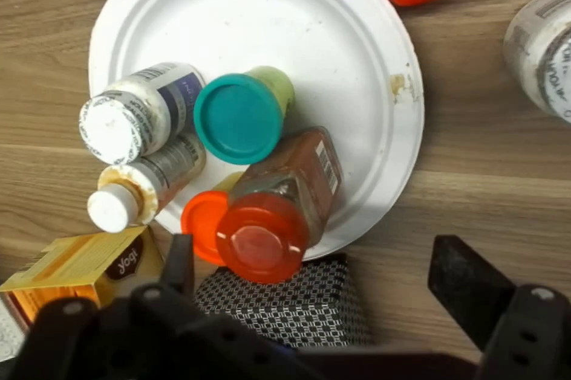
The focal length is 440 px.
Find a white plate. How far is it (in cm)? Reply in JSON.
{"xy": [331, 41], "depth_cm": 25.6}
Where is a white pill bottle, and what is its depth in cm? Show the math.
Pixel: (143, 104)
Edge pixels: (125, 77), (163, 146)
Apparent size = √((163 - 125)² + (146 - 77)²) = 79 px
True size ≈ 4.3 cm
Distance = focal length × true size / apparent size = 440 × 4.3 / 79 = 23.9 cm
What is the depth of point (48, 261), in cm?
37.8
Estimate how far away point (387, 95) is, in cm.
24.5
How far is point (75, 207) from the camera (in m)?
0.399
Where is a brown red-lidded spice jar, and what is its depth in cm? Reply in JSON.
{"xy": [306, 174], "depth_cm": 23.0}
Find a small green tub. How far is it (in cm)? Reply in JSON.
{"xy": [237, 116], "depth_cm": 24.4}
